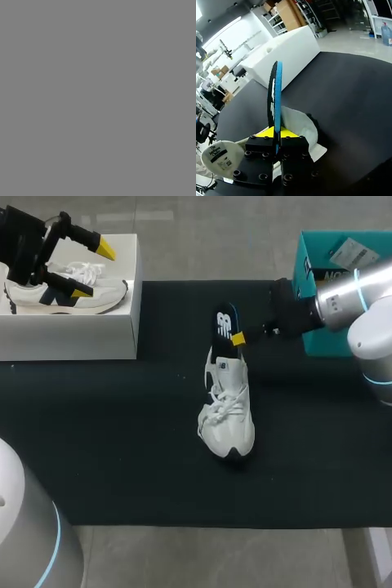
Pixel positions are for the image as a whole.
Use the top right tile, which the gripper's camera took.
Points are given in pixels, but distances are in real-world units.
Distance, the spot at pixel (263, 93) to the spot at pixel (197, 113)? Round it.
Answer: 203cm
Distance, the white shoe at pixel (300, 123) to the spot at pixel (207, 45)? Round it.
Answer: 518cm
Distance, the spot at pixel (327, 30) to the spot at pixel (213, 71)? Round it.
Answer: 479cm
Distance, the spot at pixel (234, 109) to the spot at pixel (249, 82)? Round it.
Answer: 23cm
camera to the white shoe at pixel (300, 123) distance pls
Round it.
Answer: 13cm
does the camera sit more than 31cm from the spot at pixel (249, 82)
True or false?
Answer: true
